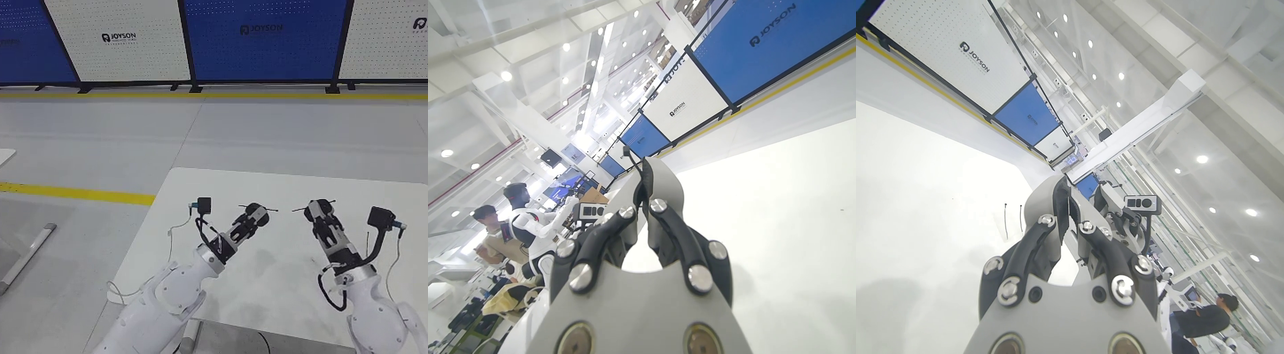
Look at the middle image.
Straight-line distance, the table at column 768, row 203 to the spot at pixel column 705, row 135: 2.35 meters.
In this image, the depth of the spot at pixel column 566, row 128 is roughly 7.16 meters.
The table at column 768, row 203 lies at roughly 0.33 meters from the camera.
